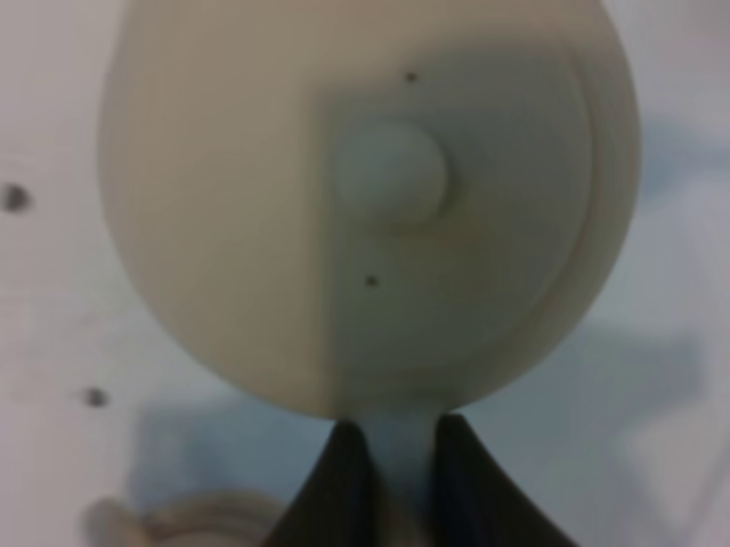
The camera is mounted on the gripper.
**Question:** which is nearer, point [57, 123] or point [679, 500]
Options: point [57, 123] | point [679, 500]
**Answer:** point [57, 123]

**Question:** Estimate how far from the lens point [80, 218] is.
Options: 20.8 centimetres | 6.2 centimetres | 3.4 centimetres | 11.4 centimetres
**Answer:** 20.8 centimetres

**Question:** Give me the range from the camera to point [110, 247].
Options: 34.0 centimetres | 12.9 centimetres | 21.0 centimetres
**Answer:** 21.0 centimetres

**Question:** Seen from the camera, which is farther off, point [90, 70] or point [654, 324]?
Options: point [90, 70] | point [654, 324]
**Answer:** point [654, 324]

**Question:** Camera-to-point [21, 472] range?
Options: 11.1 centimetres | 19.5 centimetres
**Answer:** 19.5 centimetres

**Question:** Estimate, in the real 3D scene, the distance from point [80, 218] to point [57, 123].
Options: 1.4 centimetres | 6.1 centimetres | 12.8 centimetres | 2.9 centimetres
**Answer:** 2.9 centimetres

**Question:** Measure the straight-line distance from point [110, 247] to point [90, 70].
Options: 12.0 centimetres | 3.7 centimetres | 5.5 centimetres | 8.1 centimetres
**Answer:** 5.5 centimetres

